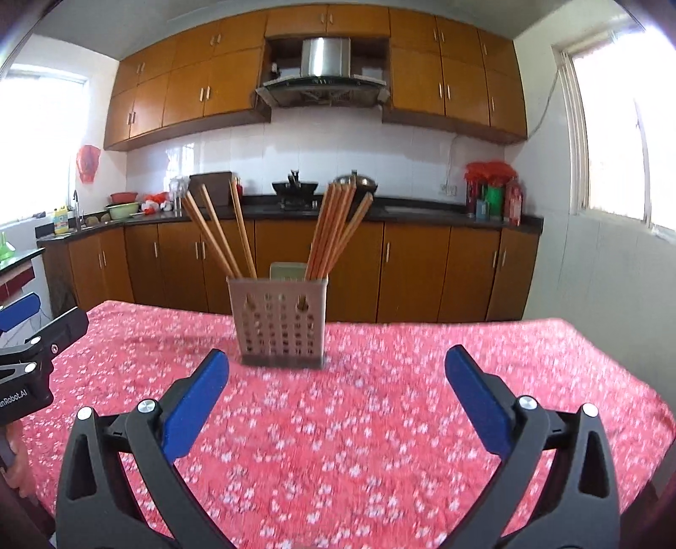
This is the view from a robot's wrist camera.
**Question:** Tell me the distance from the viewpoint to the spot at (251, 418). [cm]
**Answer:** 26.5 centimeters from the camera.

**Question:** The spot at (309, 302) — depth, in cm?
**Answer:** I'd estimate 33.6 centimeters.

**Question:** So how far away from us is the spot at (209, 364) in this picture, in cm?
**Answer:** Depth: 9.4 centimeters.

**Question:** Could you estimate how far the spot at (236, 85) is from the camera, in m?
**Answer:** About 1.380 meters.

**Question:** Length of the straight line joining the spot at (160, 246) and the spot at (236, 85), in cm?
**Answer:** It comes to 126.5 centimeters.

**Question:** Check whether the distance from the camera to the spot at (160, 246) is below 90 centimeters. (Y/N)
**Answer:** N

